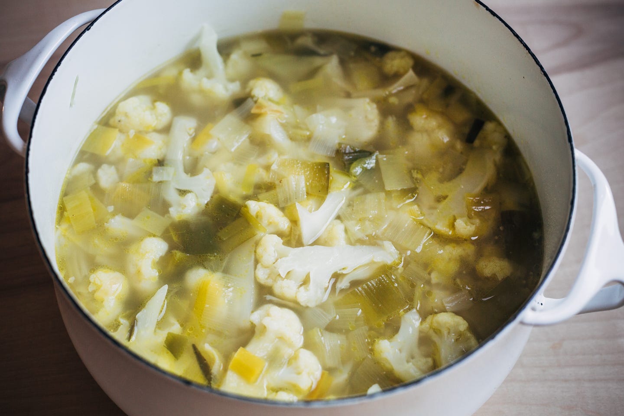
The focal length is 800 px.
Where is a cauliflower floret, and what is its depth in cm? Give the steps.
Location: (312, 266)
Edges: (256, 274), (398, 256)
Span in the image = √((398 - 256)² + (274 - 256)²) = 143 px
Actual span ≈ 6.6 cm
Depth = focal length × actual span / span in the image = 800 × 6.6 / 143 = 36.9 cm
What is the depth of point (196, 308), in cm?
36.0
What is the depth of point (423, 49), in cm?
44.4
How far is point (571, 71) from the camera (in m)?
0.47
